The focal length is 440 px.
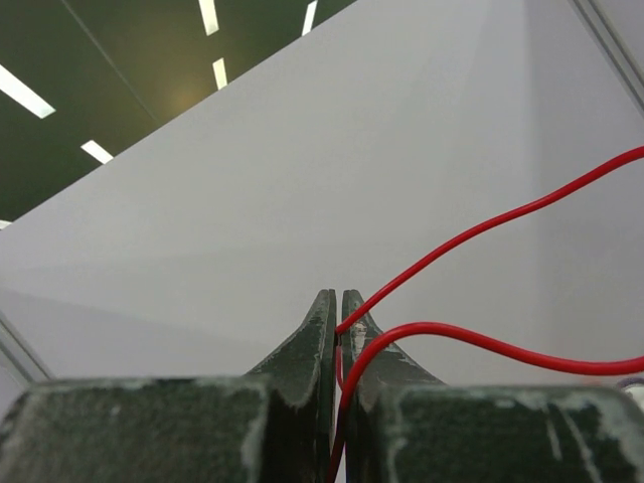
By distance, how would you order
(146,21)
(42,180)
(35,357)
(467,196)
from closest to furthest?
(35,357), (467,196), (146,21), (42,180)

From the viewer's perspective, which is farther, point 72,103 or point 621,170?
point 72,103

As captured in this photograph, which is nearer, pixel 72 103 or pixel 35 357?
pixel 35 357

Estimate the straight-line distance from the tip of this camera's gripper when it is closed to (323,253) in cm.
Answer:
61.2

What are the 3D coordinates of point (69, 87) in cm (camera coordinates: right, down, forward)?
(-132.0, -81.1, 234.0)

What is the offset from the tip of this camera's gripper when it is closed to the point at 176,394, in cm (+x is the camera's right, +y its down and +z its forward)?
(-1.7, -0.7, -11.6)

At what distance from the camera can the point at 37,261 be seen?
27.69 inches

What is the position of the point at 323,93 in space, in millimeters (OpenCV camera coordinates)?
(4, -263, 772)

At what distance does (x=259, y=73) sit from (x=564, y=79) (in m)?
0.600

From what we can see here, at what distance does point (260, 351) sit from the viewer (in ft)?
2.429

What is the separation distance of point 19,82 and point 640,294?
2.606 m

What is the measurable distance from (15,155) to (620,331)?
2.925 metres

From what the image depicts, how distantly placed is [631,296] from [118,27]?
243.9cm

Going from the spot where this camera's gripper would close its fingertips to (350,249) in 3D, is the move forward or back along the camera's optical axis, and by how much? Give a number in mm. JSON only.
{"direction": "forward", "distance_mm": 620}

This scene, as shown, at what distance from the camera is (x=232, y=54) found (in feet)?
9.579

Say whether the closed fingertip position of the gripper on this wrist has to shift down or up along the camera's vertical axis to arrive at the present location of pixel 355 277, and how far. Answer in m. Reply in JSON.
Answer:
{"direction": "down", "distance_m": 0.044}

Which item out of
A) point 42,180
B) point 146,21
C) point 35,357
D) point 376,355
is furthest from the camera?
point 42,180

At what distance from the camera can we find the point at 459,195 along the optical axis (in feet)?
2.627

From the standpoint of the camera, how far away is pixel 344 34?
2.564 feet

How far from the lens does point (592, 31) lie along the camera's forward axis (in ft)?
2.790

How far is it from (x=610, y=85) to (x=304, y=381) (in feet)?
3.417

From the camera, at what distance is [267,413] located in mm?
35

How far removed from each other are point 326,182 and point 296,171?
5.6 centimetres

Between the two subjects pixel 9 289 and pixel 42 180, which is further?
pixel 42 180

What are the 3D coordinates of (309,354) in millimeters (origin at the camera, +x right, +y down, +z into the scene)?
(-2, 23, 89)

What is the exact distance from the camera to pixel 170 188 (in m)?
0.732

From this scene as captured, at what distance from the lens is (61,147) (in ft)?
8.754
